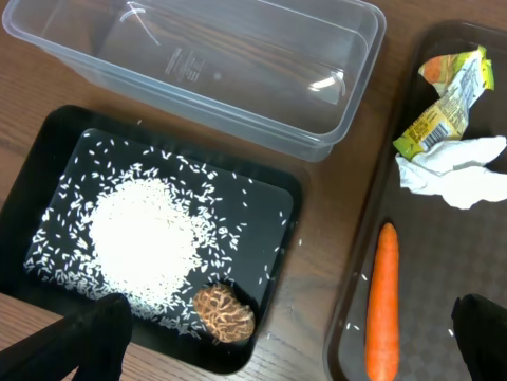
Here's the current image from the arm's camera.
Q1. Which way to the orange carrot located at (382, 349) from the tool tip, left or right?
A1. Right.

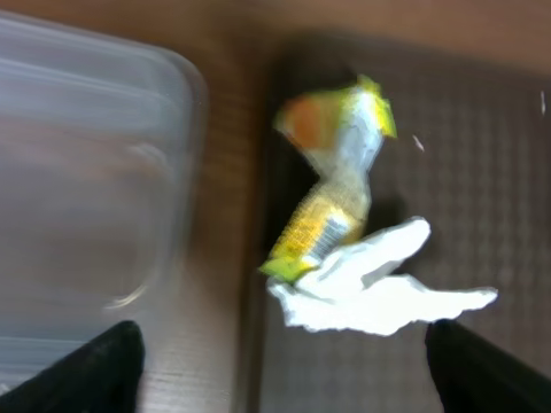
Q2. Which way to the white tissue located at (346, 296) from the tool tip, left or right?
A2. Right.

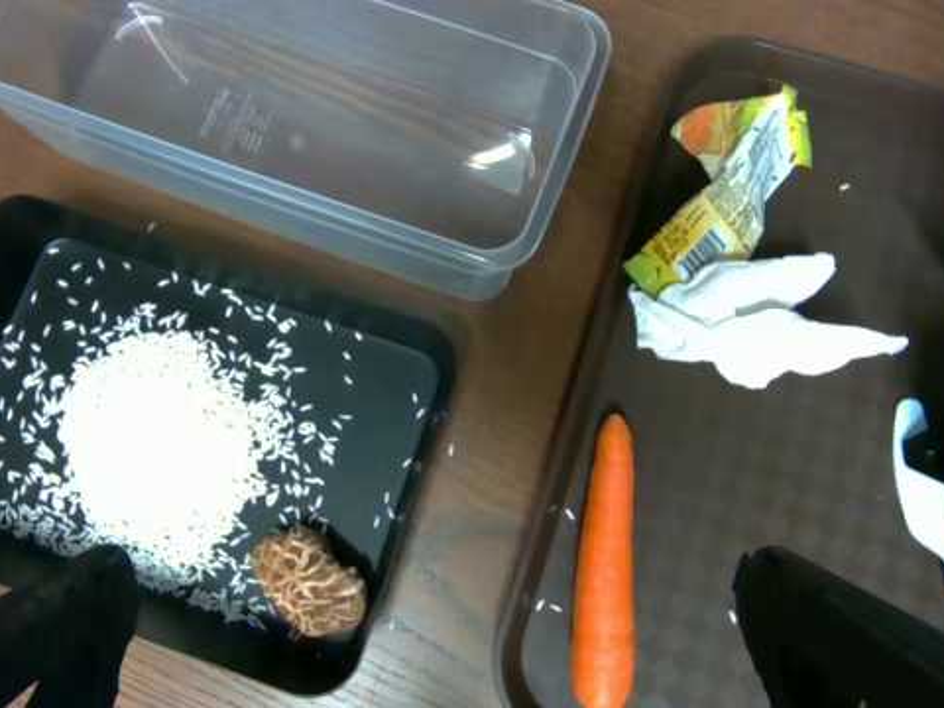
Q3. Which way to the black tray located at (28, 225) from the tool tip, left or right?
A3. Left.

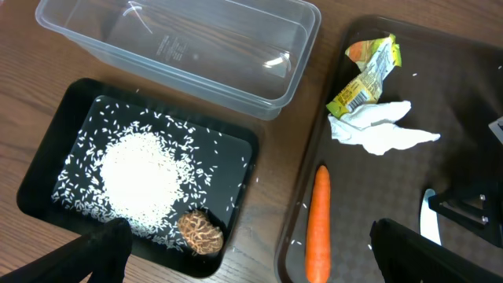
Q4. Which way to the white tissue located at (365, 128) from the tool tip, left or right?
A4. Right.

